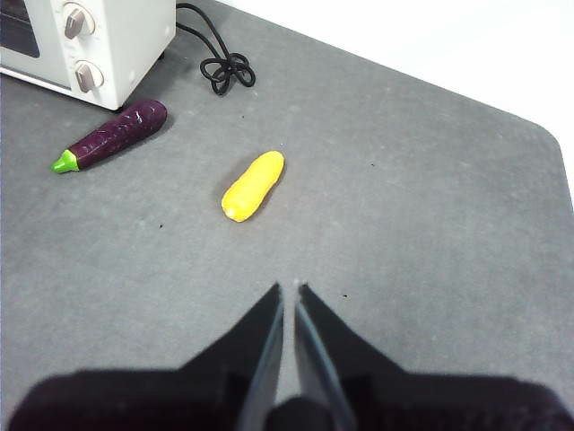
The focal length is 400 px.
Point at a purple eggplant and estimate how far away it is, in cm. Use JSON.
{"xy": [112, 135], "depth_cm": 52.0}
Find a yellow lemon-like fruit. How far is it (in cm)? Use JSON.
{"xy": [253, 185], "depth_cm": 52.1}
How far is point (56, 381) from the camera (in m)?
0.055
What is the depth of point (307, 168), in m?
0.615
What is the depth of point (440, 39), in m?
0.759
